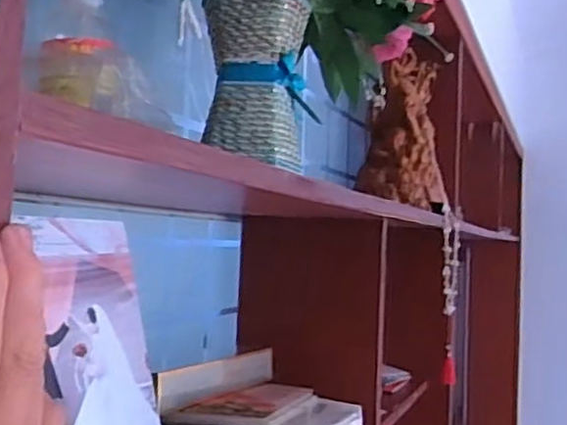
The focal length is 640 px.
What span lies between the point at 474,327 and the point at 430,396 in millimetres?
1585

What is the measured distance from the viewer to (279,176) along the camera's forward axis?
522 millimetres

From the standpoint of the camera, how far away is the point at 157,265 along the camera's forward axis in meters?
0.952

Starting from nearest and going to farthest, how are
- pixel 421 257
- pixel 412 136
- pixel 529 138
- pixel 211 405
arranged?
1. pixel 211 405
2. pixel 412 136
3. pixel 421 257
4. pixel 529 138

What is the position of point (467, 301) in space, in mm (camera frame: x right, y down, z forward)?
(768, 369, 2680)

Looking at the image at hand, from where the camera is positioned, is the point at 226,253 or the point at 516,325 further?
the point at 516,325

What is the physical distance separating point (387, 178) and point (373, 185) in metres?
0.028

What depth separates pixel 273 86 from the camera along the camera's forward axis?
1.771 ft

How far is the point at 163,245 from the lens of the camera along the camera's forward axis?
95.6 centimetres

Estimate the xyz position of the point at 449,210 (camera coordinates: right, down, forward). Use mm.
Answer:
(306, -5, 1178)

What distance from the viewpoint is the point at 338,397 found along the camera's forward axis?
96.9 cm

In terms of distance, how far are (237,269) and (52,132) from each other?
30.24 inches

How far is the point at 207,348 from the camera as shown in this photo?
99.8 cm

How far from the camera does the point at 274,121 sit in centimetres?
53.3

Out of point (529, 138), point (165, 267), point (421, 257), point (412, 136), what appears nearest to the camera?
point (165, 267)

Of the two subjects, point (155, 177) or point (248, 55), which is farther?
point (155, 177)

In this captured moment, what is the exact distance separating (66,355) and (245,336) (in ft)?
1.732

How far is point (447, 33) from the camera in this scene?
125.8 centimetres

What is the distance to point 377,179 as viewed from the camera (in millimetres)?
1076

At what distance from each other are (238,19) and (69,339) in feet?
1.007

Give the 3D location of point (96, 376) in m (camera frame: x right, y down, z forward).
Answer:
(-0.165, 0.145, 0.568)

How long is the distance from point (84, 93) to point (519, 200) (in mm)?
2578

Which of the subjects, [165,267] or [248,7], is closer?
[248,7]
